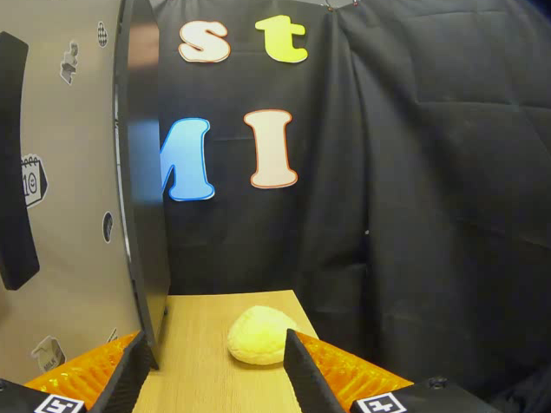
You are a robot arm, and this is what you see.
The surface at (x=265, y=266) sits 39.3 cm from the camera.
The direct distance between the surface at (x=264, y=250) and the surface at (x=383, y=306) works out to 19.7 cm.
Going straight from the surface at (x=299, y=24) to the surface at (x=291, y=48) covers 6.3 cm.
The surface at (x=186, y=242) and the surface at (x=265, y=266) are 11.9 cm apart.
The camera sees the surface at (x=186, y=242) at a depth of 35.6 cm.
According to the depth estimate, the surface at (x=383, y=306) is 35.1 cm from the camera.
